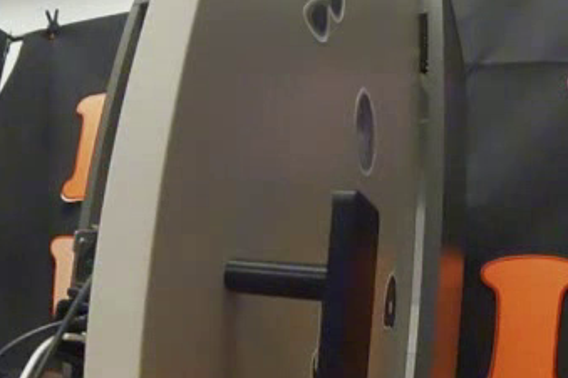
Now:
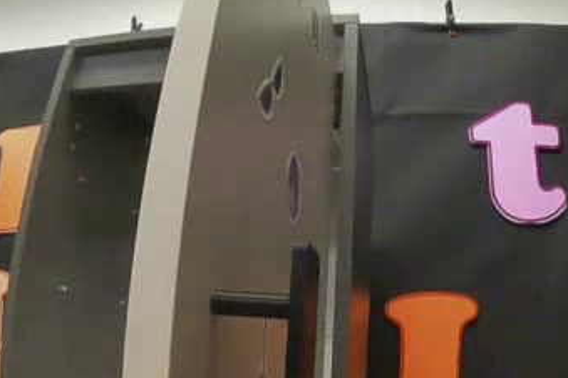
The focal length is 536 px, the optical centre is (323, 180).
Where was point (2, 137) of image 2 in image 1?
[83, 105]
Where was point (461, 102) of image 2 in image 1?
[559, 51]
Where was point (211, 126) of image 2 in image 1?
[224, 28]
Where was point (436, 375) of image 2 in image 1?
[533, 345]
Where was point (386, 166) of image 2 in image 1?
[482, 119]
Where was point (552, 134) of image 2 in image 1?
out of view
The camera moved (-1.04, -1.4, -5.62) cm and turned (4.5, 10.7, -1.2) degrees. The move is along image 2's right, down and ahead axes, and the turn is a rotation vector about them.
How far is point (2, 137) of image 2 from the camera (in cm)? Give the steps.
Match in image 1: (83, 105)
Lens distortion: too large to triangulate
Depth ≈ 124.2 cm
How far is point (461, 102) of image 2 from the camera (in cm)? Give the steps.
Match in image 1: (559, 51)
Lens distortion: too large to triangulate
Depth ≈ 106.4 cm
